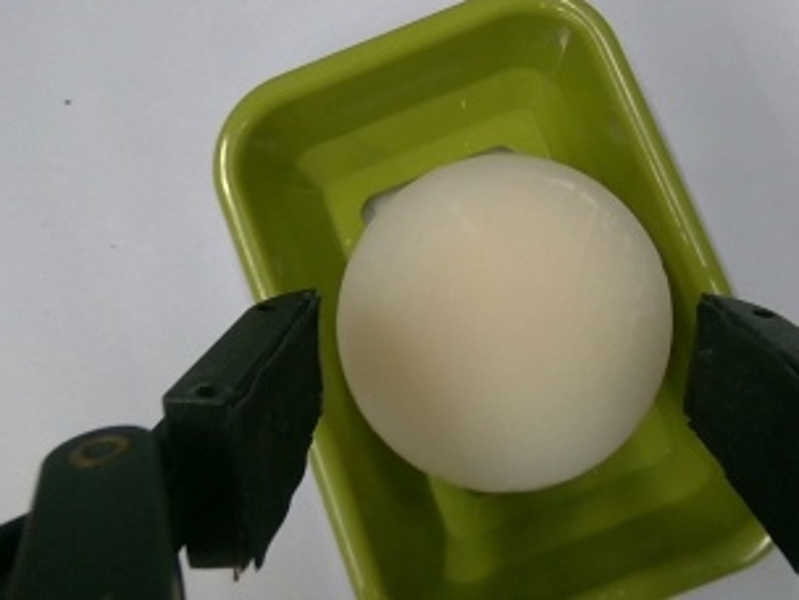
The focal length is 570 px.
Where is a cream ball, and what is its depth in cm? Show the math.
Position in the image: (505, 325)
Edge pixels: (430, 471), (580, 172)
Size in the image = √((580 − 430)² + (471 − 172)²) = 335 px
Real size ≈ 6.3 cm
Depth = focal length × real size / size in the image = 570 × 6.3 / 335 = 10.7 cm
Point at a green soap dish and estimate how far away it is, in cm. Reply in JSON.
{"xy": [500, 75], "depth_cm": 13.9}
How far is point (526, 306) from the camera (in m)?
0.10
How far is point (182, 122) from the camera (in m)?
0.16
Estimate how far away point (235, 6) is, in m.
0.16
